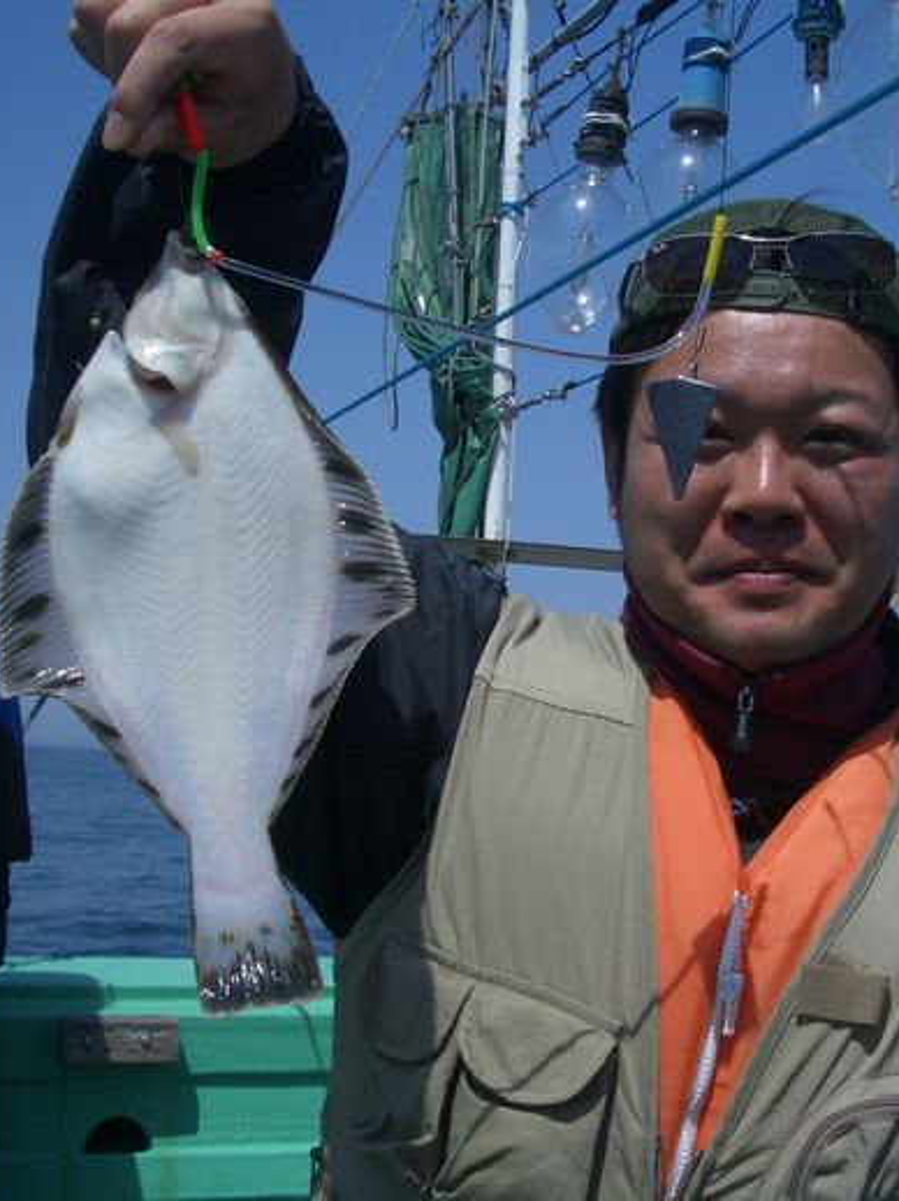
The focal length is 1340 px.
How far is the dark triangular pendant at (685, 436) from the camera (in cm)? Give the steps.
Endpoints: (659, 380), (681, 497)
Actual size ≈ 14.5 cm
Size in pixels = √((681 - 659)² + (497 - 380)²) = 119 px
Depth = focal length · actual size / size in pixels = 1340 · 14.5 / 119 = 163.3 cm
